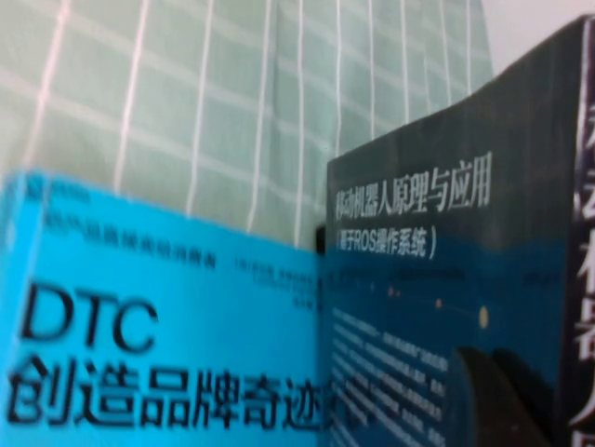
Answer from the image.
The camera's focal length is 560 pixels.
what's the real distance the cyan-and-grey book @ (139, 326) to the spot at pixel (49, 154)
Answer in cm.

My estimate is 8.3 cm.

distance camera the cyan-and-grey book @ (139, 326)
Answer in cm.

Estimated at 22.2 cm.

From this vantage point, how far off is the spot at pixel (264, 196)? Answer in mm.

Roughly 315 mm.

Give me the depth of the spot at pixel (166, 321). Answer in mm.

230 mm or so.

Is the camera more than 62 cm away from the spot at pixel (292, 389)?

no

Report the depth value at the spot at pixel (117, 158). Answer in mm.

260 mm from the camera.

